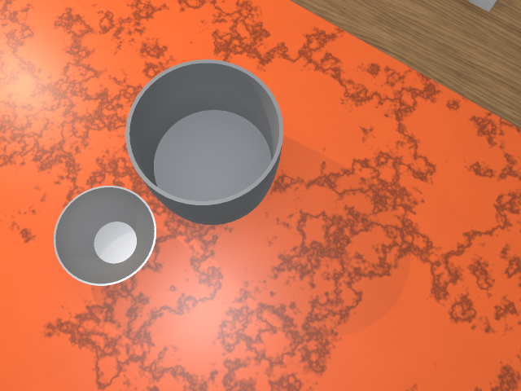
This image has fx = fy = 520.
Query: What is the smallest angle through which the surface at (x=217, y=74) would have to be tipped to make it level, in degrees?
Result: 89
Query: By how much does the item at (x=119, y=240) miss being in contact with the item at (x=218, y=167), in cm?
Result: 1
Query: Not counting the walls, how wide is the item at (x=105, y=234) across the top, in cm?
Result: 9
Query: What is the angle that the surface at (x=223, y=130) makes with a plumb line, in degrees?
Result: 90
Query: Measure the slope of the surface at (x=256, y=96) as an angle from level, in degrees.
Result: 89
